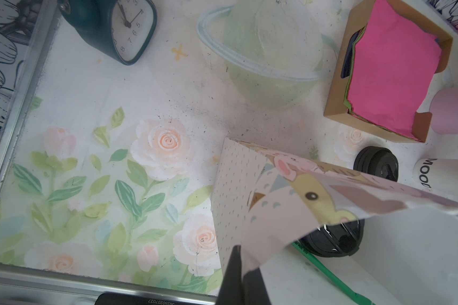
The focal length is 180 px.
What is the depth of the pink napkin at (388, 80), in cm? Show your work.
Physical size ≈ 19.3 cm
Edges: (374, 123), (408, 20)
Size in pixels = √((408 - 374)² + (123 - 20)²) = 108 px
Depth = focal length · physical size / size in pixels = 180 · 19.3 / 108 = 32.2 cm
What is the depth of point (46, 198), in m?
0.256
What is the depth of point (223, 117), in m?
0.311
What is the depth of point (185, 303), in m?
0.325
